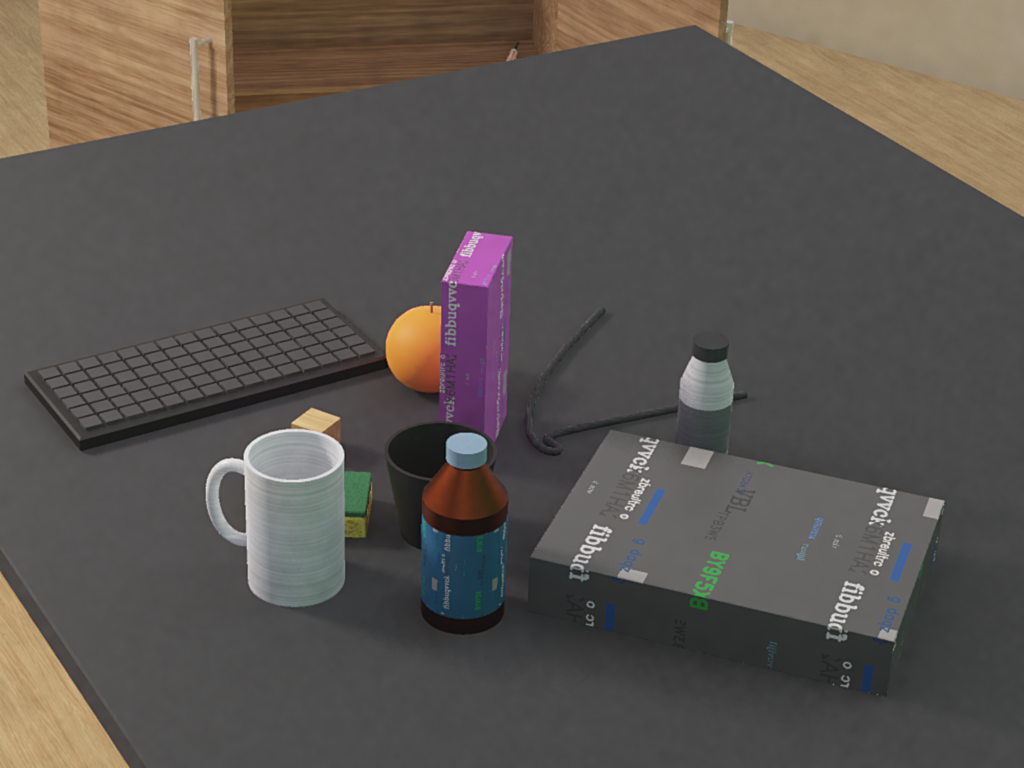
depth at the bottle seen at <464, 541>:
5.5 ft
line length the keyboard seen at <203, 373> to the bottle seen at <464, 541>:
1.4 ft
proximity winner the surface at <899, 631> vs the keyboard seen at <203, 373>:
the surface at <899, 631>
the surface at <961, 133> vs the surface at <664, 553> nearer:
the surface at <664, 553>
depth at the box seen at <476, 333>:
6.0 ft
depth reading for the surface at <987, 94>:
16.1 ft
